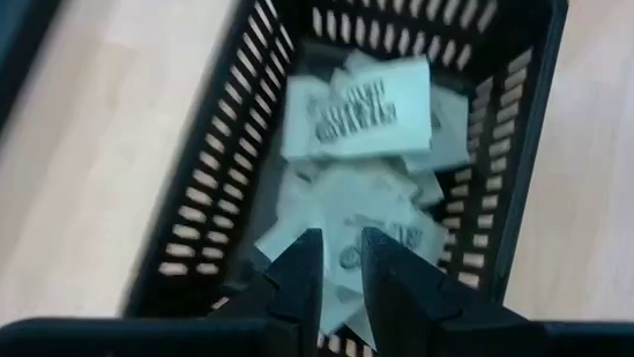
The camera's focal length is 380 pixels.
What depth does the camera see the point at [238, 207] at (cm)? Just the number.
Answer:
16.9
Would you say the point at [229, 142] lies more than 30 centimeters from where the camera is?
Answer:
no
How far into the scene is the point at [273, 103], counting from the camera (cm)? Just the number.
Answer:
17.5
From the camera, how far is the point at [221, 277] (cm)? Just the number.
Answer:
16.5
